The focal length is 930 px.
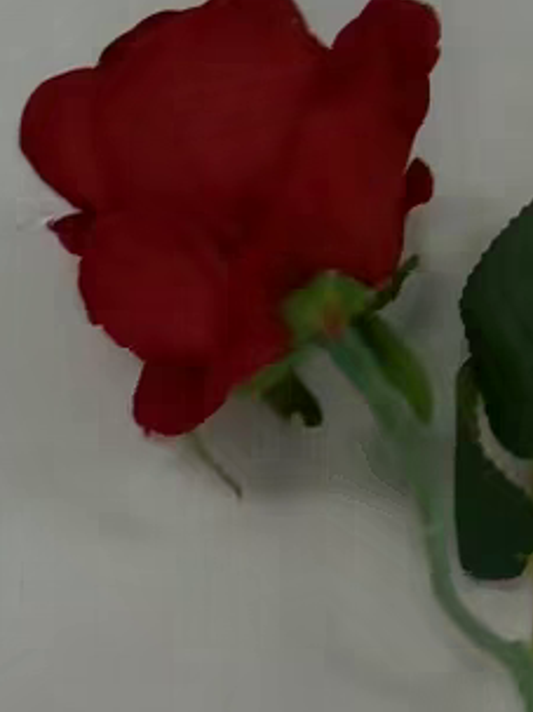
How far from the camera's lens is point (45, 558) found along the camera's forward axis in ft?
0.68

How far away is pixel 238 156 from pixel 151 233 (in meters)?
0.02

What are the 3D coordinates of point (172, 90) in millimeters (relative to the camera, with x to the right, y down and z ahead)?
(-16, -44, 165)

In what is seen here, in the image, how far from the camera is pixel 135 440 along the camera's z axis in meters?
0.21

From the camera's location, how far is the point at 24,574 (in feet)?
0.68

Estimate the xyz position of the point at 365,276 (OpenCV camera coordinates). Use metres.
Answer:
(0.017, -0.014, 0.166)

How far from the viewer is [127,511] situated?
210 millimetres

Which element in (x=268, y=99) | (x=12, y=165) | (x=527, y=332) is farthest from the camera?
(x=12, y=165)

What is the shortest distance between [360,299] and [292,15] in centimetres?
5.3

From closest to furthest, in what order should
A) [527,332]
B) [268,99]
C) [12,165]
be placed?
[268,99]
[527,332]
[12,165]

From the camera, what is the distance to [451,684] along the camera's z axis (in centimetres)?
20.6

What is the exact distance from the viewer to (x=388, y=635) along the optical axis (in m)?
0.21

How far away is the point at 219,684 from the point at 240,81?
0.13 metres

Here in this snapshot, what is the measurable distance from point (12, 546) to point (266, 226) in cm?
10.0

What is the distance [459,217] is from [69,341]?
0.10 metres

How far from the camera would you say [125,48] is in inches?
6.80

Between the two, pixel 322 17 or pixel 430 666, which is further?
pixel 322 17

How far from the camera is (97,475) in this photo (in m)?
0.21

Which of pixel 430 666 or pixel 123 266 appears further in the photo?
pixel 430 666

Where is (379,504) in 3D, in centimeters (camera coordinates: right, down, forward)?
(2.7, 3.5, 21.4)

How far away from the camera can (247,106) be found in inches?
6.51

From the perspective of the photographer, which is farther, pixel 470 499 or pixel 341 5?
pixel 341 5

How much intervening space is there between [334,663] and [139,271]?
10.1 cm
